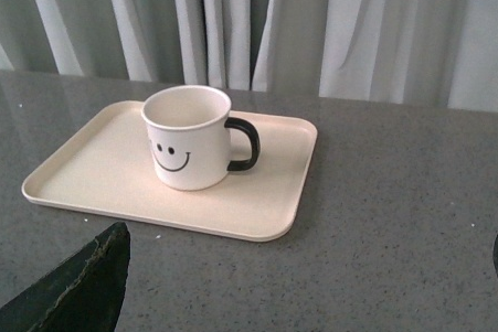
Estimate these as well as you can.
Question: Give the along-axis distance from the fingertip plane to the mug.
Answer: 37.3 cm.

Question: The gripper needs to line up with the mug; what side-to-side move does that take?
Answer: 11.3 cm left.

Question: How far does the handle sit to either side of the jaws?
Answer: 4.1 cm left.

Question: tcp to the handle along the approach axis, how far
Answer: 33.1 cm.

